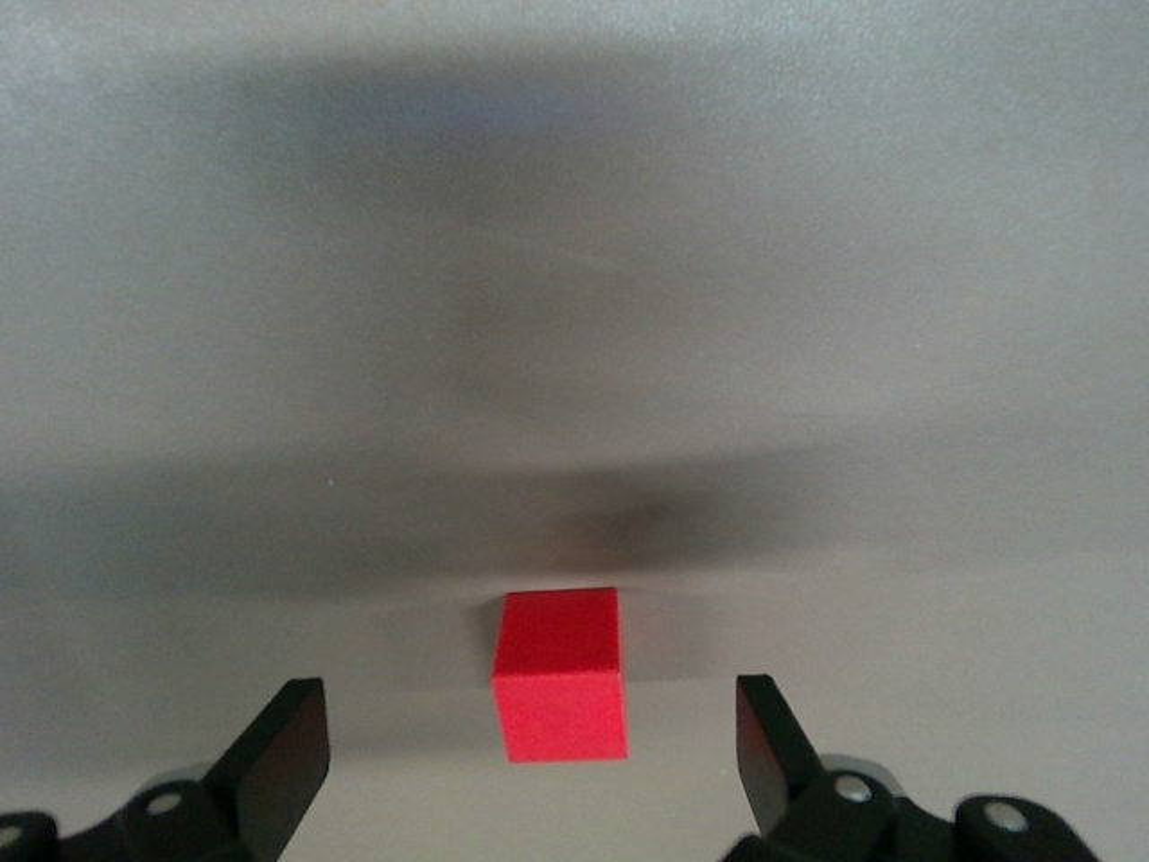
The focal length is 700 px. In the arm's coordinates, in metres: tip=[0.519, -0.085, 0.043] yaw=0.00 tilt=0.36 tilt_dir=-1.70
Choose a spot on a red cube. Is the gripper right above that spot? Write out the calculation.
Red cube: at (557, 677)
Going straight down, the gripper lands at: (548, 559)
Gap right in the picture ~ 0.005 m
Gap up in the picture ~ -0.014 m
Picture right, in the arm's axes = (cos(yaw), sin(yaw)) = (cos(0.00), sin(0.00)) = (1.000, 0.000)
Picture up, in the arm's axes = (-sin(yaw), cos(yaw)) = (0.000, 1.000)
Move = gap right * picture right + gap up * picture up = 0.005 * (1.000, 0.000) + (-0.014) * (0.000, 1.000) = (0.005, -0.014) m
Goal = tip + move = (0.519, -0.085) + (0.005, -0.014) = (0.524, -0.099) m
Length of the move = sqrt(0.005**2 + (-0.014)**2) = 0.015 m
Lined up (within 0.02 m)? 0.015 < 0.02, so yes
